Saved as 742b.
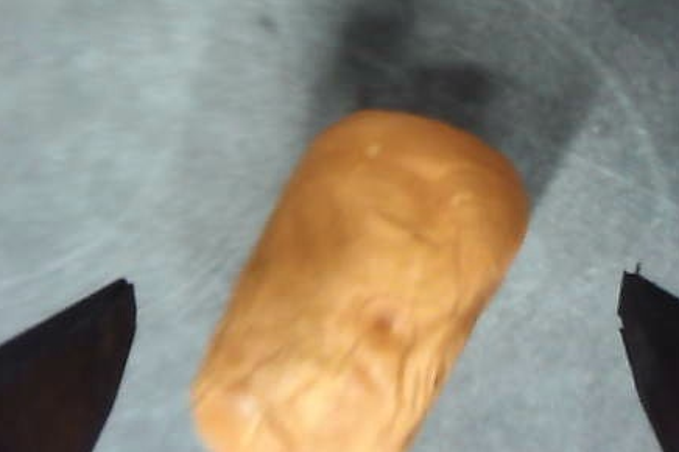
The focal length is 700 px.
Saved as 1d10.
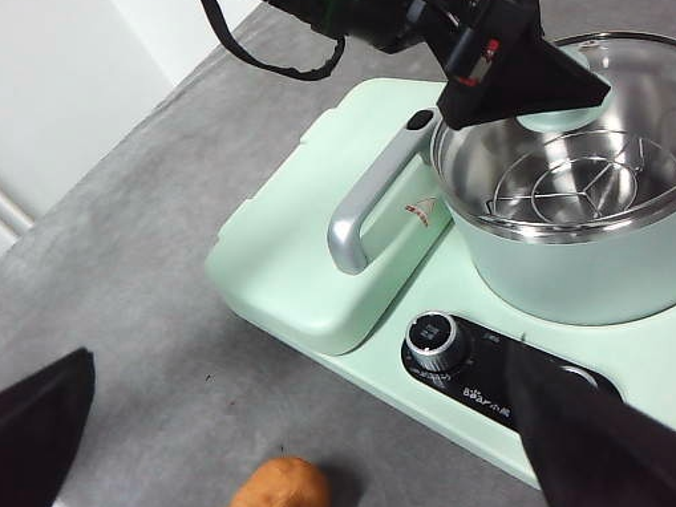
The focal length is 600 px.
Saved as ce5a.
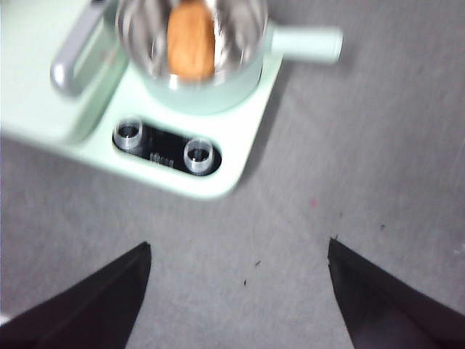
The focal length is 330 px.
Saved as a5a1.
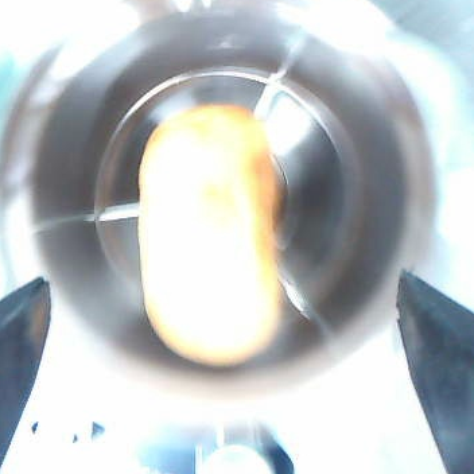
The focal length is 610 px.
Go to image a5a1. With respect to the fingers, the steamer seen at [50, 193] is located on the left.
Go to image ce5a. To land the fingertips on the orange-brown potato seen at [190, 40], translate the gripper 4.9 centimetres left, 7.7 centimetres up and 25.8 centimetres forward.
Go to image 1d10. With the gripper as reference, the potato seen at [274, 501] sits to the left.
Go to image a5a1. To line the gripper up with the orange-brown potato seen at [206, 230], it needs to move 0.7 centimetres left.
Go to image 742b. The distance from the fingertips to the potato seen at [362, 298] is 0.4 centimetres.
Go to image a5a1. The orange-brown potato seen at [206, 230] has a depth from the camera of 21.5 centimetres.
